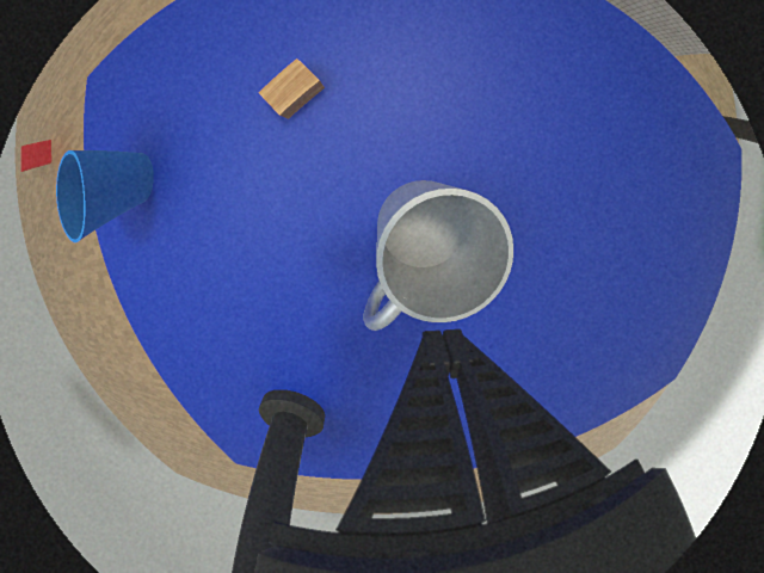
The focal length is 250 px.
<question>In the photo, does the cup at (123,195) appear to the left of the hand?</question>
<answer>Yes</answer>
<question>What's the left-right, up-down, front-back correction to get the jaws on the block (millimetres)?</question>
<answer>87 mm left; 128 mm up; 93 mm forward</answer>
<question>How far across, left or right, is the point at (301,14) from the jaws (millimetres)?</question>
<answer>89 mm left</answer>
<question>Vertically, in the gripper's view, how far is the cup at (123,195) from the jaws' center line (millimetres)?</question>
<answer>79 mm up</answer>
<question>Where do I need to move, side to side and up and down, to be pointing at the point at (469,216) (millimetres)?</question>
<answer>39 mm right; 33 mm up</answer>
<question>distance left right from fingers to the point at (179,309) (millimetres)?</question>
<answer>262 mm left</answer>
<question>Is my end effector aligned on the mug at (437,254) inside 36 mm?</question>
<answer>Yes</answer>
